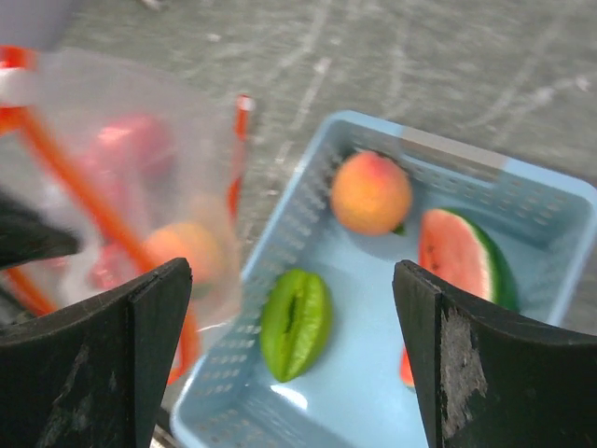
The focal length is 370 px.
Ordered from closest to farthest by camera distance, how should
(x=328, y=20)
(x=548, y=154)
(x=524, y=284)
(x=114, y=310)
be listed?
(x=114, y=310) → (x=524, y=284) → (x=548, y=154) → (x=328, y=20)

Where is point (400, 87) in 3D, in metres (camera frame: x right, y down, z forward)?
(0.102, -0.144, 0.394)

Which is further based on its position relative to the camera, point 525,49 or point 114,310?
point 525,49

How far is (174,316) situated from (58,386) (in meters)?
0.062

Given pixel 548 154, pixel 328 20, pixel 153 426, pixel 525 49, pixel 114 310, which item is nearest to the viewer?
pixel 114 310

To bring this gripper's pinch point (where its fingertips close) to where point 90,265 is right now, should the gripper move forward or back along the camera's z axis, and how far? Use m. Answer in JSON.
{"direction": "forward", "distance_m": 0.099}

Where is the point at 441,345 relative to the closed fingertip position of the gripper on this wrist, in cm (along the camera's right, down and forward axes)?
(4.1, 1.8, -4.8)

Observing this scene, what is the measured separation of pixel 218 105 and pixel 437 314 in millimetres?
430

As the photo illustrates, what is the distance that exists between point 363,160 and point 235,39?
0.989ft

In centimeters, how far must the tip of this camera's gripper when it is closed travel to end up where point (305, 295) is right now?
17.4

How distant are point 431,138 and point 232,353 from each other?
24.5 cm

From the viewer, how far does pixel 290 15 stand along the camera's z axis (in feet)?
1.548

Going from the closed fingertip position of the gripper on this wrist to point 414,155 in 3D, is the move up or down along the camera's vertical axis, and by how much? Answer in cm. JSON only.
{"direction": "up", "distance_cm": 7.1}

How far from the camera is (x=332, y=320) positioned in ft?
1.121

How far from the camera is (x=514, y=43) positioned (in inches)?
14.43

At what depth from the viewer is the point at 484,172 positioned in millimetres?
270

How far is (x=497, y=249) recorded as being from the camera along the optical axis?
11.15 inches

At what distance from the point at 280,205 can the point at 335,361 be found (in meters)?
0.151

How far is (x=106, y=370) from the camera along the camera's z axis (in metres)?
0.082

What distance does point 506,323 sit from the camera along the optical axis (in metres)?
0.081

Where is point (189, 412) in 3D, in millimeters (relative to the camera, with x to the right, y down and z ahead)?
(-94, 154, 294)

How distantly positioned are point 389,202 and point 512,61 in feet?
0.676

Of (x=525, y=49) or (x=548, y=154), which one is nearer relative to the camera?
(x=548, y=154)

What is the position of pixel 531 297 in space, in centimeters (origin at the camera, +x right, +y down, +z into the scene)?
(17.7, 6.0, 28.5)

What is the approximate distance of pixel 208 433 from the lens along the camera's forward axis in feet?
0.947

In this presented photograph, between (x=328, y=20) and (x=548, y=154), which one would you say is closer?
(x=548, y=154)

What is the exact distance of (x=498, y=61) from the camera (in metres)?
0.367
